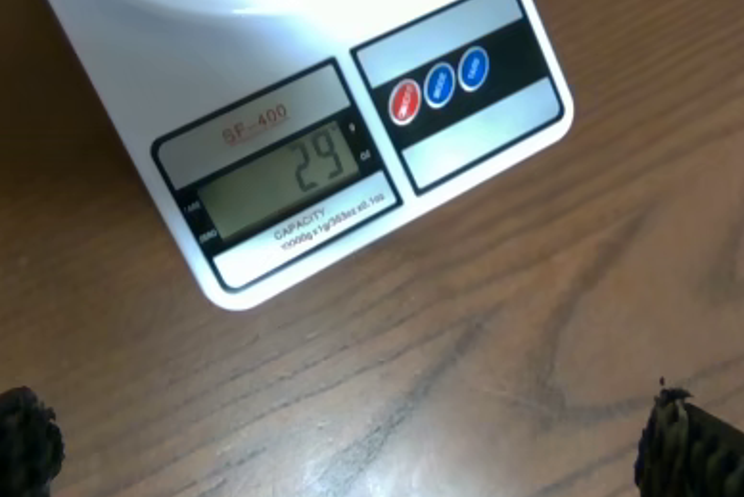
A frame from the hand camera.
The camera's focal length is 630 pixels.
Q: Hey, quick question: would the display be too wide for the gripper if the fingers open to 0.043 meters? (yes/no)
A: No.
Q: On screen, is the display positioned down or up compared with the scale at (317, 54)?
A: down
